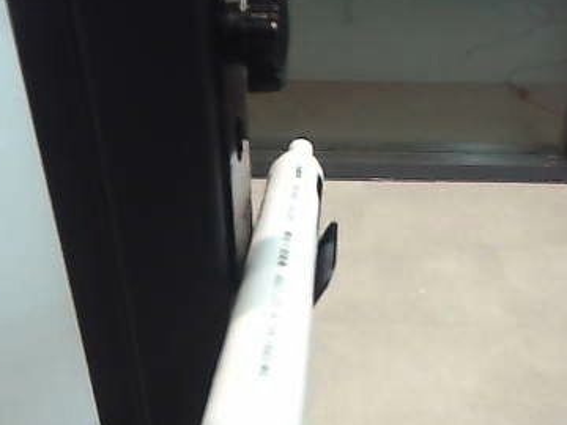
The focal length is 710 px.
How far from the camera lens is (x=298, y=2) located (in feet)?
5.67

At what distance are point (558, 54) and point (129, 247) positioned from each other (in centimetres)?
180.9

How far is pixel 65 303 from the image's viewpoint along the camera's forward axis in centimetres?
16.0

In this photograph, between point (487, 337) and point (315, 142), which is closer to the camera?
point (487, 337)

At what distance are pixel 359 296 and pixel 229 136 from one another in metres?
1.38

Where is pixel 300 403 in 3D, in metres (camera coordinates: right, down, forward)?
(0.003, 0.031, 0.113)

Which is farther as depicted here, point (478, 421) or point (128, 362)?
point (478, 421)

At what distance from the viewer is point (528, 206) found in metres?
1.81

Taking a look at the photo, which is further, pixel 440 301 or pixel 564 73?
pixel 564 73

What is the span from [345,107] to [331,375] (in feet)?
2.65

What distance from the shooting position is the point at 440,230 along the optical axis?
1.72m

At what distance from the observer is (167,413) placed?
15.7 centimetres

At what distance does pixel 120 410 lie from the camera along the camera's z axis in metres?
0.17

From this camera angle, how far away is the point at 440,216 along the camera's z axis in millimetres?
1774

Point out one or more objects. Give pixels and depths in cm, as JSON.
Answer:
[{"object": "black knob", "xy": [255, 22], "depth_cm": 12.0}, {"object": "pale floor", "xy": [492, 384], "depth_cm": 126.6}, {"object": "pen", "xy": [268, 343], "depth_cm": 11.9}]

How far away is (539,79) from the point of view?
5.878 ft

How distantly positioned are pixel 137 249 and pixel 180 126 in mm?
27

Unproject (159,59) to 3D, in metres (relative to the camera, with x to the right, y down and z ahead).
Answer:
(-0.019, -0.024, 0.115)
